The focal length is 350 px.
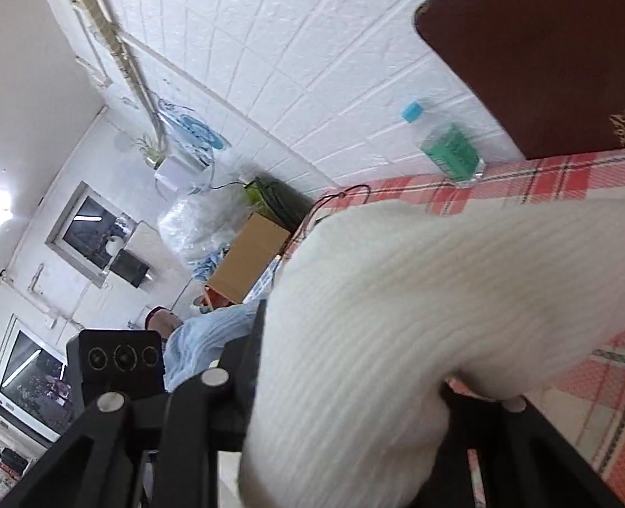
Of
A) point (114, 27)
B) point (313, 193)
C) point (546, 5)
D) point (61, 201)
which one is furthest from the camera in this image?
point (61, 201)

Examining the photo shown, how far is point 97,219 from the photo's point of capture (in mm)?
2253

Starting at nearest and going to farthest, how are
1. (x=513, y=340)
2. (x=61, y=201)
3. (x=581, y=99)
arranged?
1. (x=513, y=340)
2. (x=581, y=99)
3. (x=61, y=201)

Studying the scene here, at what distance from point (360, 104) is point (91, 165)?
2.35 meters

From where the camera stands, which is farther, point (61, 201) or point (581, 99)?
point (61, 201)

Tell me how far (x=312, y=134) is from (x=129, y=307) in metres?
2.10

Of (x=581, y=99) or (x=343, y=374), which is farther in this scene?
(x=581, y=99)

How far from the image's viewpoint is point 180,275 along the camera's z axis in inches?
94.04

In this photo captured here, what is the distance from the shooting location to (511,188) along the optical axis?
436mm

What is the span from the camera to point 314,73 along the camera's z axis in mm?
575

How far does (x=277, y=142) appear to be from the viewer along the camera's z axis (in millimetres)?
986

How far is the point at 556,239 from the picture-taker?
0.06 m

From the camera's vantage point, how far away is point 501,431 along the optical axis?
68 mm

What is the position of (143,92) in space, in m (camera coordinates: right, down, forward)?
(-0.726, -0.675, 1.236)

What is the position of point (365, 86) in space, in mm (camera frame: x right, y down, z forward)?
(91, -281, 532)

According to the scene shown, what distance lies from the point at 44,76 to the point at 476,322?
2.05 metres

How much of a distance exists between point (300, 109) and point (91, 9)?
0.71m

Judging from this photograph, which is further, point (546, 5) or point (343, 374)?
point (546, 5)

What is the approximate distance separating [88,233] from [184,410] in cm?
274.7

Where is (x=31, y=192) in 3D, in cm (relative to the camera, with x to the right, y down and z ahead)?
(-197.5, -38.5, 181.7)

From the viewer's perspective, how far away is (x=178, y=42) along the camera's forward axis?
720mm

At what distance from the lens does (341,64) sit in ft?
1.67

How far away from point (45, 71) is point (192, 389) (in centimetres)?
198.4
